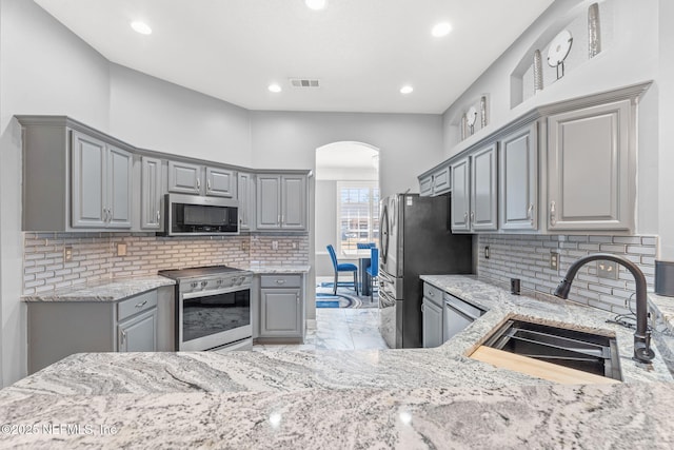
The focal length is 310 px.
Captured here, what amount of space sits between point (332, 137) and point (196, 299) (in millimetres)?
2580

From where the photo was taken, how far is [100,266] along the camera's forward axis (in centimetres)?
285

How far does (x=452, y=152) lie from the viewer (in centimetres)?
396

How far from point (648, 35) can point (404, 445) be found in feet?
7.27

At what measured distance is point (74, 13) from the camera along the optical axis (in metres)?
2.32

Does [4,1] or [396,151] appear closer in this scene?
[4,1]

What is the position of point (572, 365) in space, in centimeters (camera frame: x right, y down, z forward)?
(100, 59, 132)

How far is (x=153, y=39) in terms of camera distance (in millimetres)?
2631

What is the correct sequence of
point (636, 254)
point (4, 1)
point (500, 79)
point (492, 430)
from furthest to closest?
point (500, 79) → point (4, 1) → point (636, 254) → point (492, 430)

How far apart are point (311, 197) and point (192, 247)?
1570mm

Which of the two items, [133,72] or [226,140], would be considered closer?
[133,72]

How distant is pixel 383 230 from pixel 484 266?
3.73 ft

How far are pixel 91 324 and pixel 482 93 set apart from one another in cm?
396

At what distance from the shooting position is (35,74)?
223 cm

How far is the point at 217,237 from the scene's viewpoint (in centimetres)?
381

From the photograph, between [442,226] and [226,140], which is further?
[226,140]

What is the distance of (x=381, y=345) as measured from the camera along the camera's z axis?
3588mm

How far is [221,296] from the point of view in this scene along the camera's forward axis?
3166mm

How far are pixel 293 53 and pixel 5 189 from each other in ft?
7.68

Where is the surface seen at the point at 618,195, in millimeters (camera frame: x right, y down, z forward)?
(1420, -149, 1576)

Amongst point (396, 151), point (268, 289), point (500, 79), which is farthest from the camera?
point (396, 151)

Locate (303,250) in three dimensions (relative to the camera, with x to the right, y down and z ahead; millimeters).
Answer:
(-432, 329, 4070)

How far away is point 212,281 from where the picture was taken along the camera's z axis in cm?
310
